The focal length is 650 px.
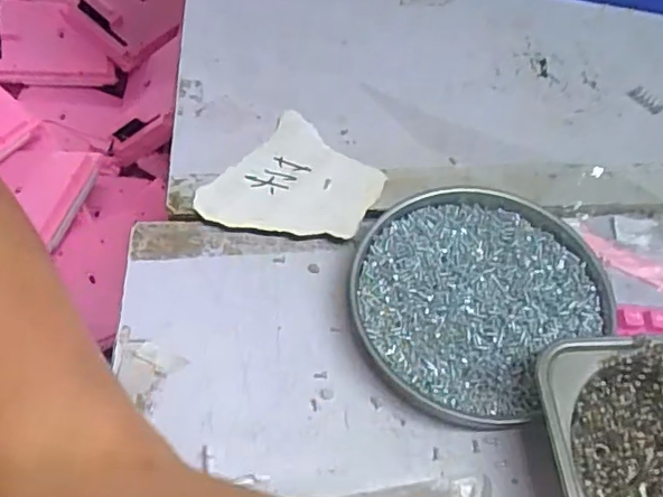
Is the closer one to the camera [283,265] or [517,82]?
[283,265]

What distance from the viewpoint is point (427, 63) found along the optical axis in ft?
1.517

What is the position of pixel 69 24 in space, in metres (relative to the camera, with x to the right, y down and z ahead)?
(-0.361, -0.310, 0.899)

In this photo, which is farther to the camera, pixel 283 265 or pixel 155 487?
pixel 283 265

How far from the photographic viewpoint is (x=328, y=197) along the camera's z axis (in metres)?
0.385

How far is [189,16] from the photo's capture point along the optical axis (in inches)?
18.87

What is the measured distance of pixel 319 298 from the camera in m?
0.364

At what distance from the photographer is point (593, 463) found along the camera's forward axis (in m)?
0.286

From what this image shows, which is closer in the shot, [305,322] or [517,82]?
[305,322]

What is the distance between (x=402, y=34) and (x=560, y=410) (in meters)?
0.303

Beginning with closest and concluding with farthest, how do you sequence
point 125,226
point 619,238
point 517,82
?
point 619,238, point 517,82, point 125,226

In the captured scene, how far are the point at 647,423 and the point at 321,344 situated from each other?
16.1cm

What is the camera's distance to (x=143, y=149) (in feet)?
2.711

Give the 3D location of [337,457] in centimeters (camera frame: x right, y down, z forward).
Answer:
(0.3, 10.3, 32.0)

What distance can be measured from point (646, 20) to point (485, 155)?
7.85 inches

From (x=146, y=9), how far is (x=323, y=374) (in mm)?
742

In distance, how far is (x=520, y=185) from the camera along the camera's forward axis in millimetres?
401

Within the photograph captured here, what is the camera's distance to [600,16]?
1.652 ft

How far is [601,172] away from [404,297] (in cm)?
15.8

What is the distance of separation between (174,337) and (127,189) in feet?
1.752

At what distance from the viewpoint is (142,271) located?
1.212 ft

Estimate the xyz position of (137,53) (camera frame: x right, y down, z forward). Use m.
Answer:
(-0.266, -0.267, 0.890)

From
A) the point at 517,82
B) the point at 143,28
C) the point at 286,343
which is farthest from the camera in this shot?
the point at 143,28
